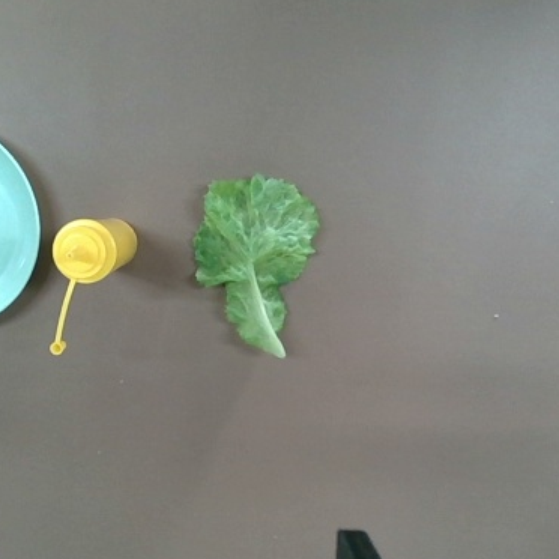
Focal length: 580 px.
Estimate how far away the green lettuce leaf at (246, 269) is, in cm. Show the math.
True span ~ 13.9 cm
Edges: (232, 322), (271, 180)
Span in pixels = sqrt((271 - 232)**2 + (322 - 180)**2) = 147 px
Distance = focal length * true span / span in pixels = 580 * 13.9 / 147 = 54.8 cm
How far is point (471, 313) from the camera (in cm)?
57.3
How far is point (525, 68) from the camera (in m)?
0.53
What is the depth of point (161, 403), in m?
0.60
